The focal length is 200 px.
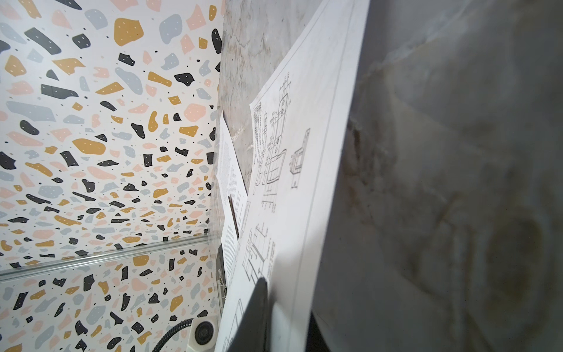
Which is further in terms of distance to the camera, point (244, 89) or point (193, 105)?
point (193, 105)

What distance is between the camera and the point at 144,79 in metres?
0.47

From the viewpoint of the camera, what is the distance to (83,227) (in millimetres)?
740

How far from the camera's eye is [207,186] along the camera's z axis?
0.80 m

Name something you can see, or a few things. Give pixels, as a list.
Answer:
- drawing sheet [305, 170]

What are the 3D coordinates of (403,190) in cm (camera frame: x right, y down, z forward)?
(5.5, 0.7, 8.6)

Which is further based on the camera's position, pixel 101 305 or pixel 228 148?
pixel 101 305

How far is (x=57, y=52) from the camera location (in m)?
0.39

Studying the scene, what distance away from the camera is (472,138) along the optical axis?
0.07 metres

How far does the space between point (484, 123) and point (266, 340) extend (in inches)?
4.22

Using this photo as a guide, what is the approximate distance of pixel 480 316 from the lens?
0.213ft

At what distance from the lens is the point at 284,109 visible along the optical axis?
0.15m

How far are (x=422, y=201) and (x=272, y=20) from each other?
0.668ft

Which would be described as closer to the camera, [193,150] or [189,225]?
[193,150]

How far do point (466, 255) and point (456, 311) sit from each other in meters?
0.02

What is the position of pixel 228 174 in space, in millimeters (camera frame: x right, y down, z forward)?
(-109, 1, 439)

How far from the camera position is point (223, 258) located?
549mm

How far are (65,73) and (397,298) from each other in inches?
25.69
